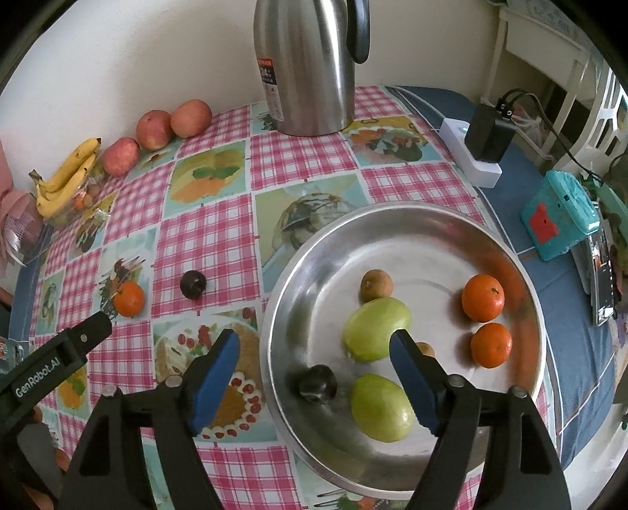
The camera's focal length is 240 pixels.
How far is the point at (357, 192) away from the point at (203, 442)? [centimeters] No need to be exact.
28 centimeters
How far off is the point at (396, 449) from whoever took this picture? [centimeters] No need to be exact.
About 14 centimeters.
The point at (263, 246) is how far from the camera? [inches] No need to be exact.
Maybe 9 inches.
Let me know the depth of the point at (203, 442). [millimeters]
Looks like 151 millimeters.
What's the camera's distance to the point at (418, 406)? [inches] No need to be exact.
Maybe 3 inches.
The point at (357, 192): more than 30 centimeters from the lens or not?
no
